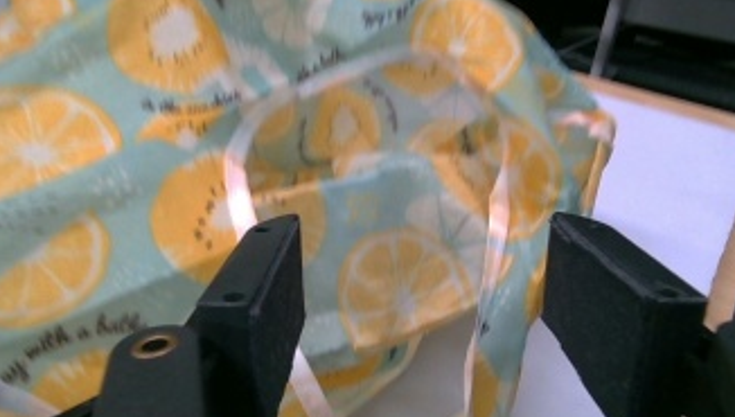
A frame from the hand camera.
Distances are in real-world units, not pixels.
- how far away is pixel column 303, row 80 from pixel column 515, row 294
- Roughly 0.112 m.
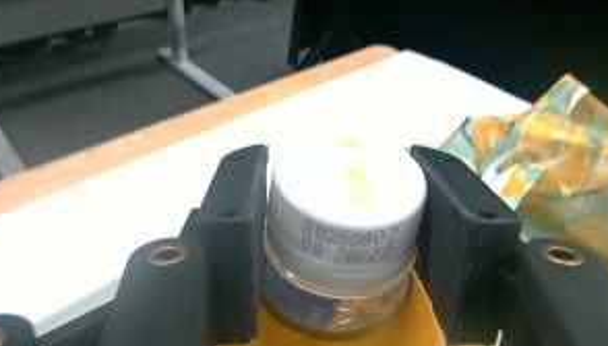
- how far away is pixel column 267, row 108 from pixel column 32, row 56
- Roughly 1.858 m.
